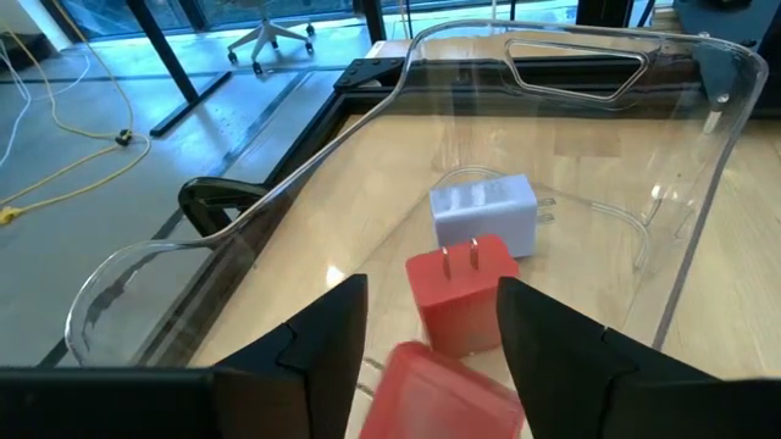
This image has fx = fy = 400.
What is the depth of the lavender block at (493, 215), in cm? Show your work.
Actual span ≈ 5.6 cm
Opposite edges: (432, 215), (536, 215)
Span in the image = 536 - 432 = 104 px
Distance from the camera = focal length × actual span / span in the image = 400 × 5.6 / 104 = 21.5 cm
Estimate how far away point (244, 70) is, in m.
2.695
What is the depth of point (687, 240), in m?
0.228
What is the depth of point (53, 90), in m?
3.052
